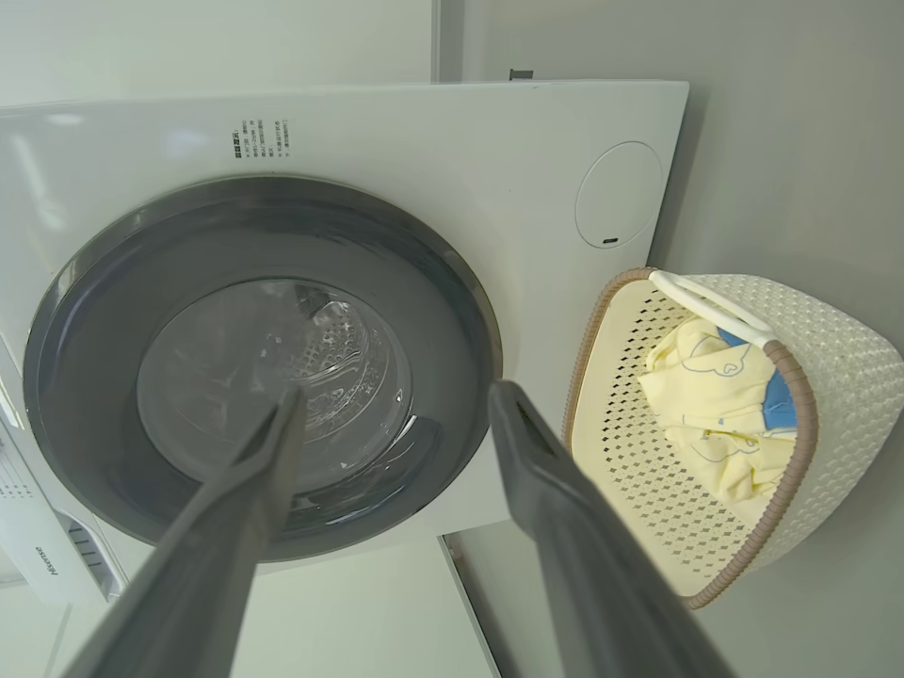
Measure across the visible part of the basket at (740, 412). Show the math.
Actual span: about 24.5 cm
Edge pixels: (630, 270), (823, 519)
Apparent span = sqrt((823 - 630)^2 + (519 - 270)^2) = 315 px
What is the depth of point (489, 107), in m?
0.409
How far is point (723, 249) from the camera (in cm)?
47.5
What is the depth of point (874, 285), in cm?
35.0
